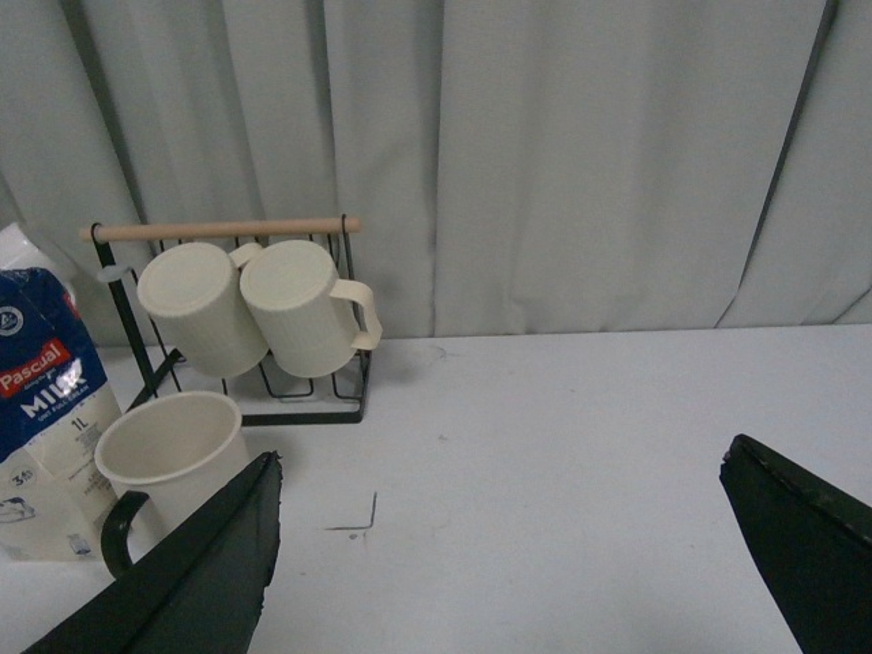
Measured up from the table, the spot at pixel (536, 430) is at 0.000 m.
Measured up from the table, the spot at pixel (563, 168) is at 0.202 m.
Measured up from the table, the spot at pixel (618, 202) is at 0.167 m.
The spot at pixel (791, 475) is 0.272 m above the table.
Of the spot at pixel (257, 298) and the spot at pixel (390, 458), the spot at pixel (390, 458) is lower.
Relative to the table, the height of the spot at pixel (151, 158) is 0.221 m.
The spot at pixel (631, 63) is 0.293 m above the table.
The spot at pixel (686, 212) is 0.156 m above the table.
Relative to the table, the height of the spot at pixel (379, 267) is 0.101 m.
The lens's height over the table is 0.336 m.
